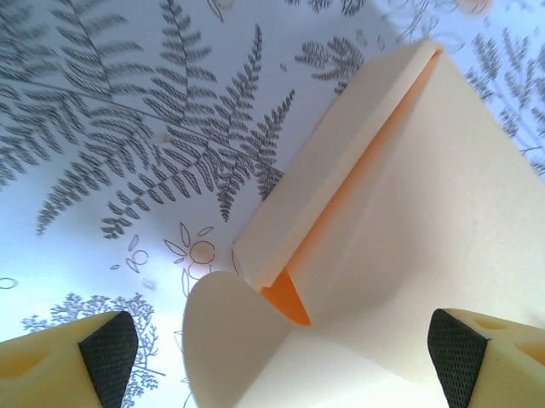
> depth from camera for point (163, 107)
around 124 millimetres
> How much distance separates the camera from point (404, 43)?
around 154 millimetres
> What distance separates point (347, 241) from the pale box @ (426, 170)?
around 37 millimetres
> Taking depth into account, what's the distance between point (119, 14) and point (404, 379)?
around 159 millimetres
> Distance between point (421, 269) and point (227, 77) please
around 100 millimetres
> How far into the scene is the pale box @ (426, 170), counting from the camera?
around 109 millimetres
